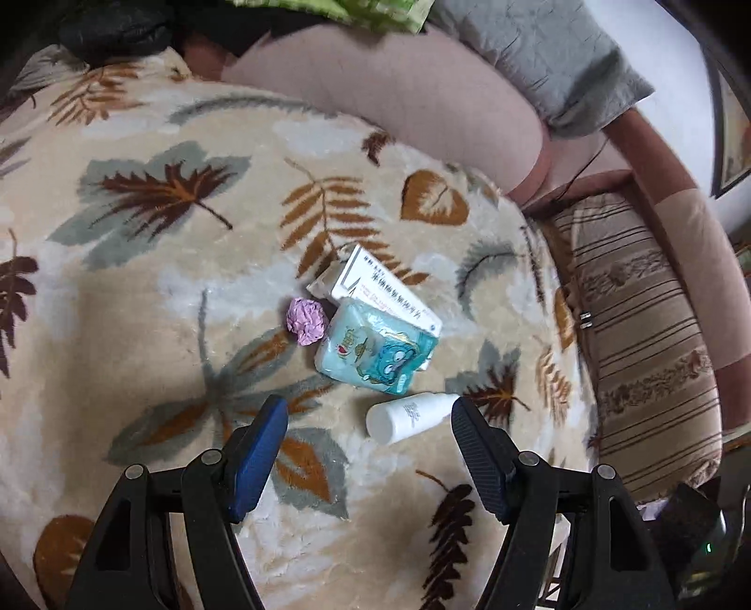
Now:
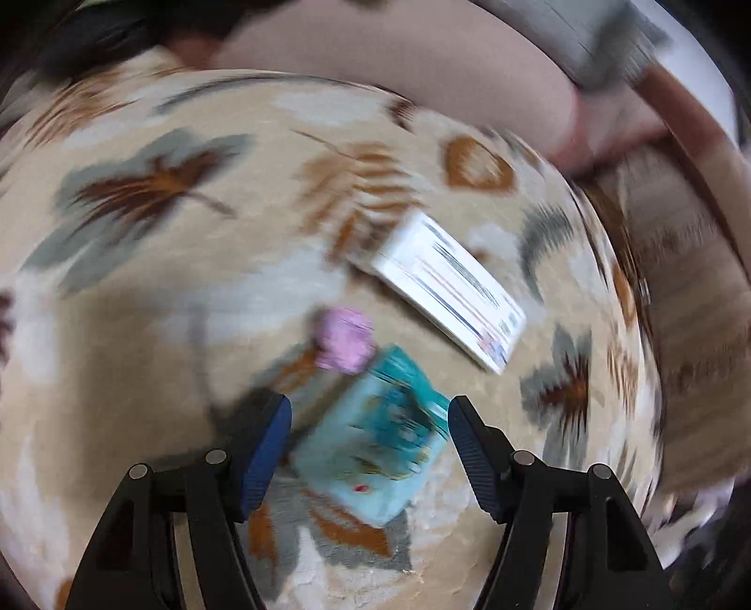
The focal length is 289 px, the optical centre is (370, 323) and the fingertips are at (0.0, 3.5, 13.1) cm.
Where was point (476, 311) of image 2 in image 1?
[406, 319]
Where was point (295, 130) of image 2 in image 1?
[285, 158]
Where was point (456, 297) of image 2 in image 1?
[388, 312]
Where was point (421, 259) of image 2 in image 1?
[361, 284]
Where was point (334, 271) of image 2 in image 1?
[303, 279]
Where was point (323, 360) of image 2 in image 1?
[290, 341]
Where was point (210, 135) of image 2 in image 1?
[217, 153]
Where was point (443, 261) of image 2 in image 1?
[379, 286]
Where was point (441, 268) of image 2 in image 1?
[377, 291]
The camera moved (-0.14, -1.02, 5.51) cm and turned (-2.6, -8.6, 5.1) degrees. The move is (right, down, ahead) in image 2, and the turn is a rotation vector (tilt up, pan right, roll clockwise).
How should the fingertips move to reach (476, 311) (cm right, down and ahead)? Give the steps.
In image 1: (406, 319)
Lens distortion: too large to triangulate
Depth by eye ≈ 17.1 cm
Right of the camera ≈ 6.6 cm
Down from the camera ≈ -0.8 cm
Offset = (right, down, depth) − fingertips = (6.6, -0.8, 17.1) − (0.0, 3.5, 13.1) = (6.6, -4.3, 4.0) cm
Between the fingers? no
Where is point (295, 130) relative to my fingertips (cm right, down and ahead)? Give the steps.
In image 1: (285, 158)
Lens distortion: too large to triangulate
Depth by eye ≈ 19.1 cm
Right of the camera ≈ -6.1 cm
Down from the camera ≈ -15.7 cm
Offset = (right, down, depth) − fingertips = (-6.1, -15.7, 19.1) − (0.0, 3.5, 13.1) = (-6.1, -19.2, 6.0) cm
Between the fingers? no
